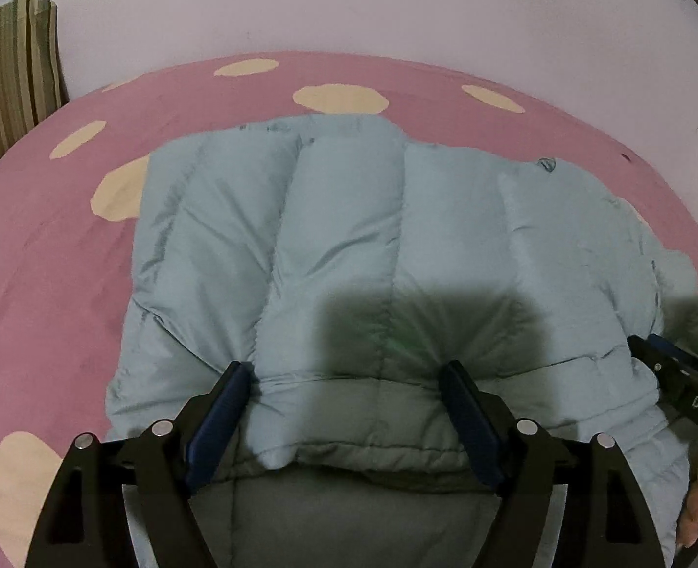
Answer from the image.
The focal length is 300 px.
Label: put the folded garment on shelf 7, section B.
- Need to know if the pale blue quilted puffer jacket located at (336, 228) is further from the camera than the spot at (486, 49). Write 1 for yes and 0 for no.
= 0
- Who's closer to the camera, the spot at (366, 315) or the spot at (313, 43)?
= spot at (366, 315)
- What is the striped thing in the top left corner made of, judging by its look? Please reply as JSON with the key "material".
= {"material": "fabric"}
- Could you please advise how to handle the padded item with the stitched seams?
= Grip it gently by a fold and lift slowly so the fabric doesn't snag or tear.
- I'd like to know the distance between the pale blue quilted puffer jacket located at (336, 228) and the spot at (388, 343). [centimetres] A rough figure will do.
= 6
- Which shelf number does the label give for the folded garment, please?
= Shelf 7
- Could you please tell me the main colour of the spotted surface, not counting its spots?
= Dusty pink
